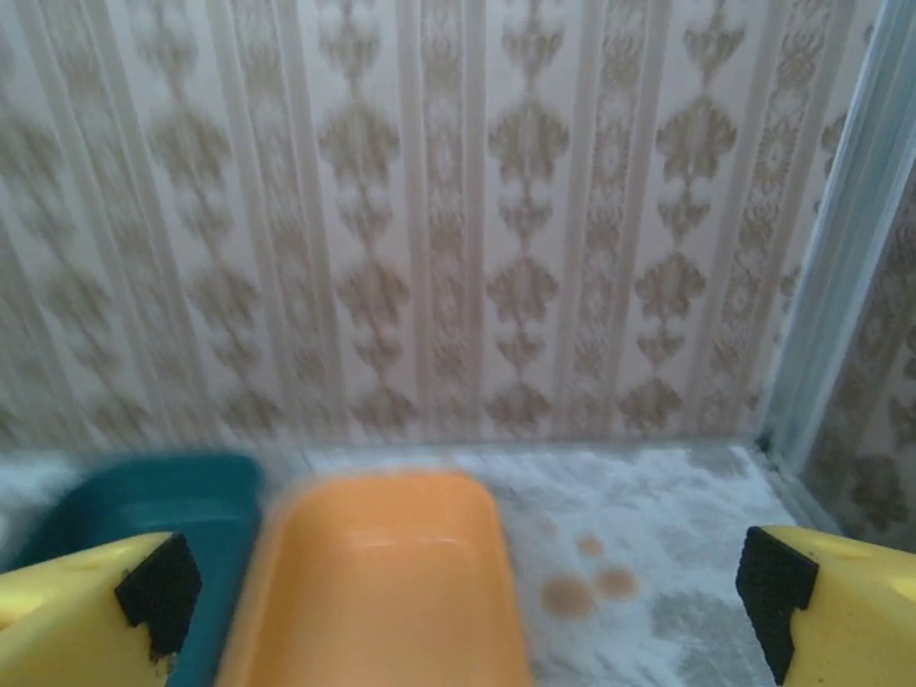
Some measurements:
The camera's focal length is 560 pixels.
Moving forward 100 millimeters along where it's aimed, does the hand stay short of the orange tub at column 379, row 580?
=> Yes.
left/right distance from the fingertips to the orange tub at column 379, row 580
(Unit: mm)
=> 63 millimeters to the left.
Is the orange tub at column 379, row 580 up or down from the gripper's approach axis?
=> Down.
